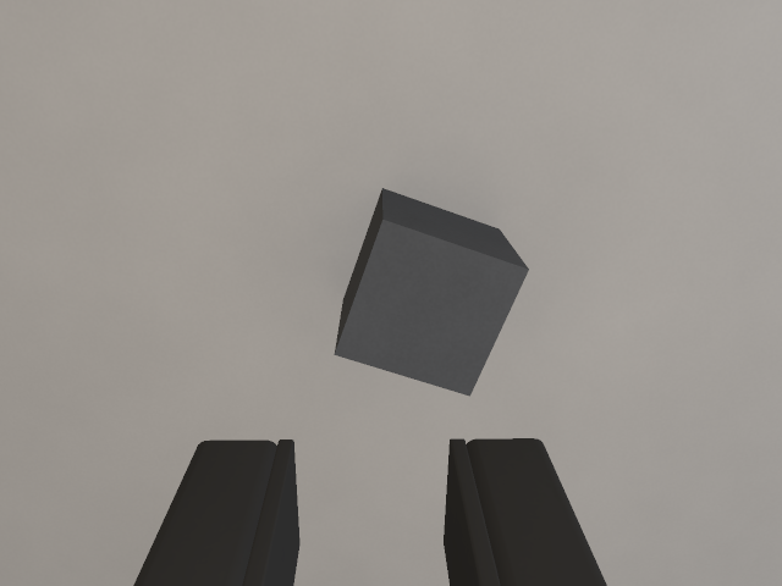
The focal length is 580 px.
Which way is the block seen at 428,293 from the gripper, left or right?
Right.
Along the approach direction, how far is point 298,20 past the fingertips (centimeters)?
5.8 centimeters.
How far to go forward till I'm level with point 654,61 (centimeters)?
5.8 centimeters.
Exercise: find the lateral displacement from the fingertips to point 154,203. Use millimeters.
51 millimeters left.
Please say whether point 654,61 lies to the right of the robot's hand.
Yes.
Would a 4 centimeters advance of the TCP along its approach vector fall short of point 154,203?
Yes.
